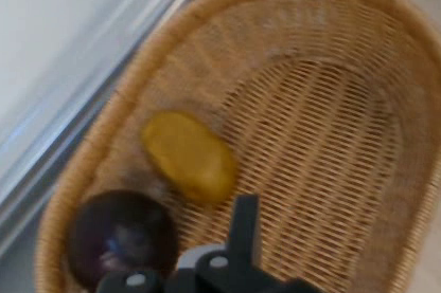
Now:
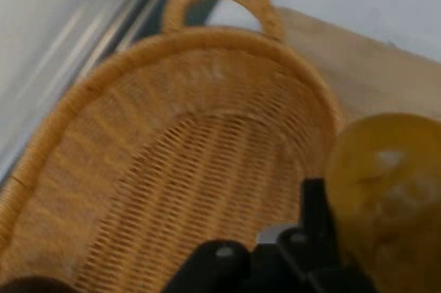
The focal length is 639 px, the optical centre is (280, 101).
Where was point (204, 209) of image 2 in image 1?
[295, 154]
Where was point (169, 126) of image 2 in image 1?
[265, 66]
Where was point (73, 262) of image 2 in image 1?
[163, 185]
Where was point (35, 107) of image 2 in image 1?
[127, 30]
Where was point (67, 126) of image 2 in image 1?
[170, 50]
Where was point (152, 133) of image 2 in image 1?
[247, 71]
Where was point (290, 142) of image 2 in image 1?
[390, 98]
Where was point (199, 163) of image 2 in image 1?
[294, 107]
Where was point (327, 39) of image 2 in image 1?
[436, 0]
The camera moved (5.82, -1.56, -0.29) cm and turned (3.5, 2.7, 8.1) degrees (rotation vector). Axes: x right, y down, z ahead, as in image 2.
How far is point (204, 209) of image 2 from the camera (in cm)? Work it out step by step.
Same point in image 1: (295, 154)
Lens distortion: small
Corrected for the turn = (295, 154) rotated by (-3.5, -2.7, -8.1) degrees = (275, 193)
Shift in x = 275 - 204 = 71 px
Pixels from centre = 275 - 280 = -5 px
Depth = (focal length * move right - pixels from centre * move ahead) / shift = (639 * 5.82 - (-5) * (-0.29)) / 71 = (3718.98 - 1.45) / 71 = 3717.53 / 71 = 52.4 cm
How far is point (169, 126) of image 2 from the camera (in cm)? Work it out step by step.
Same point in image 1: (265, 66)
Lens distortion: small
Corrected for the turn = (265, 66) rotated by (-3.5, -2.7, -8.1) degrees = (233, 110)
Shift in x = 233 - 169 = 64 px
Pixels from centre = 233 - 280 = -47 px
Depth = (focal length * move right - pixels from centre * move ahead) / shift = (639 * 5.82 - (-47) * (-0.29)) / 64 = (3718.98 - 13.63) / 64 = 3705.35 / 64 = 57.9 cm
